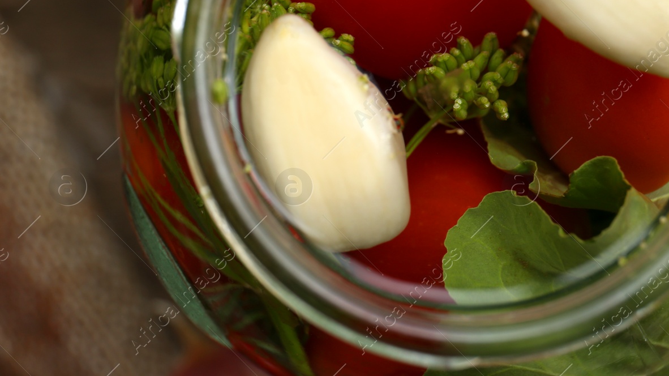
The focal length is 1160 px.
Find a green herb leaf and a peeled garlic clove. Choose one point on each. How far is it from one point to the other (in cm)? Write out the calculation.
Green herb leaf: pixel (529, 248), depth ≈ 15.7 cm
Peeled garlic clove: pixel (324, 140), depth ≈ 15.0 cm
Gap across the image ≈ 3.1 cm
Depth gap = 15.7 − 15.0 = 0.7 cm
Straight-line distance = √(gap across the image² + depth gap²) = √(3.1² + 0.7²) = 3.2 cm
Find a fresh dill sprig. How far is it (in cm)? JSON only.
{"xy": [155, 31], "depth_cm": 16.8}
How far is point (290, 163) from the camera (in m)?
0.150
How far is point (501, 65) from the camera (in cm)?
16.4
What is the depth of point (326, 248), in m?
0.154
